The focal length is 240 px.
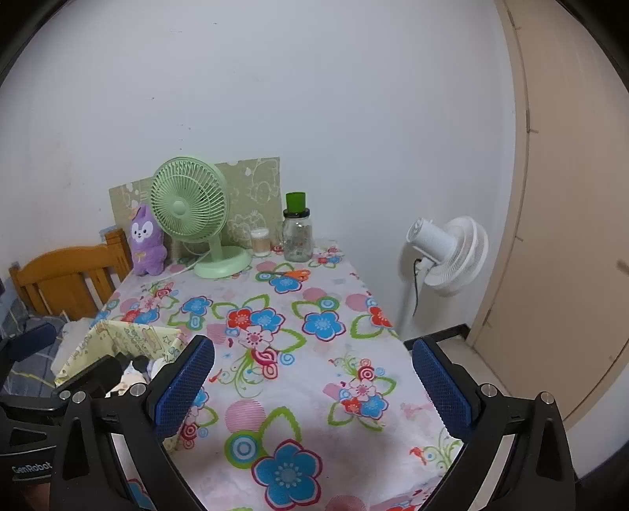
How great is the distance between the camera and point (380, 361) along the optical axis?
362 mm

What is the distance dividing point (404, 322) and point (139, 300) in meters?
1.089

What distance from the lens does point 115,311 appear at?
1.532ft

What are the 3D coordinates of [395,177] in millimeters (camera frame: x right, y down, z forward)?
(282, -311, 750)

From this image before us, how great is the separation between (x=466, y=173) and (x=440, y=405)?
3.292ft

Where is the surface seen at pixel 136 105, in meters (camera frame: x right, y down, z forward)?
(-0.545, -0.504, 0.465)

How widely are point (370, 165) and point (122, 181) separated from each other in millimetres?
823

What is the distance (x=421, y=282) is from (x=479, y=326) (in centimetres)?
73.8

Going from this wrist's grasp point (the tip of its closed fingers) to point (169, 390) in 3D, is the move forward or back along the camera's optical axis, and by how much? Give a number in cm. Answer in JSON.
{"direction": "back", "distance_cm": 6.2}

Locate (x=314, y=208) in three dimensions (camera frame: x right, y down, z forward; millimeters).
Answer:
(7, -192, 759)

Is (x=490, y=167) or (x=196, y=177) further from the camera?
(x=490, y=167)

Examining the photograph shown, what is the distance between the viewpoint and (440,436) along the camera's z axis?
0.229m

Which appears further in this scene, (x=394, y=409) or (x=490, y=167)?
(x=490, y=167)

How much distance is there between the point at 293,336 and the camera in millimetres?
422

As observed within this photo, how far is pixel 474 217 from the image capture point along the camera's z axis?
2.890 feet

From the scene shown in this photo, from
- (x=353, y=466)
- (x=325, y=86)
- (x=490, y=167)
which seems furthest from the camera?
(x=490, y=167)

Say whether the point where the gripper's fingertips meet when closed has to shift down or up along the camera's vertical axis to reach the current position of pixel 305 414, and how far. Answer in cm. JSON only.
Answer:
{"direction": "down", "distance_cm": 16.0}

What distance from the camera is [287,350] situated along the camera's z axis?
392 millimetres

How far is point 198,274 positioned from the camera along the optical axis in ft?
2.039

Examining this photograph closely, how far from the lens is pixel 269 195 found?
0.711m

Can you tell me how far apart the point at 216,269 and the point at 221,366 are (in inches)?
12.70

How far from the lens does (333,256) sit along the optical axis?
2.296 ft

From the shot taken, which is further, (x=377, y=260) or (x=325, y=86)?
(x=377, y=260)

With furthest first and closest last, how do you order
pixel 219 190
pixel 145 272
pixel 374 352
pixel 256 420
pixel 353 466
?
1. pixel 145 272
2. pixel 219 190
3. pixel 374 352
4. pixel 256 420
5. pixel 353 466

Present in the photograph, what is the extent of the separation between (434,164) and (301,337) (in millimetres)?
756

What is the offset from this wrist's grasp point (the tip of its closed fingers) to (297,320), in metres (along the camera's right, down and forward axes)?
(-0.030, 0.062, 0.332)

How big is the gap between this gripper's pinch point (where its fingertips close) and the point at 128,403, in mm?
98
